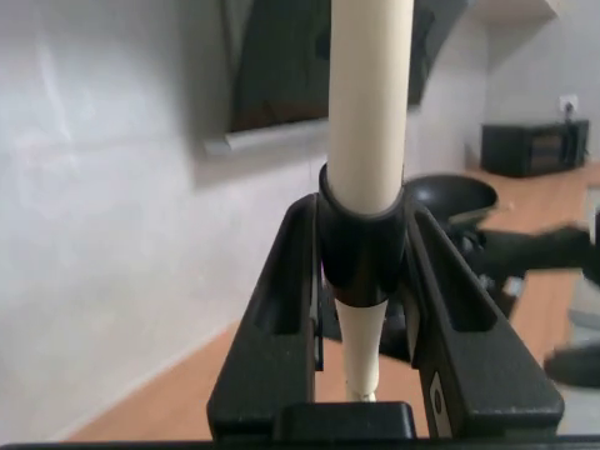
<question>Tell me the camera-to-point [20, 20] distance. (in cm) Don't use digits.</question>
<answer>fifty centimetres</answer>
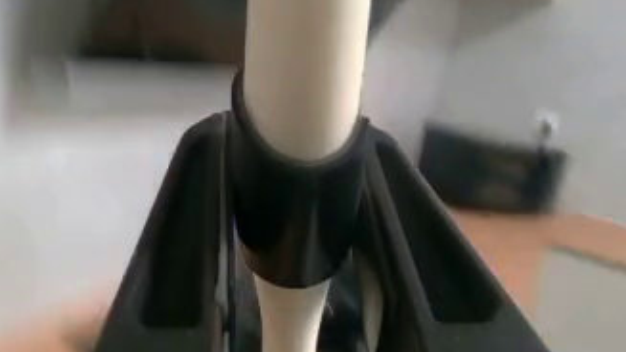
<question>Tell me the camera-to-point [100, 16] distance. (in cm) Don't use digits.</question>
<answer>sixty-two centimetres</answer>
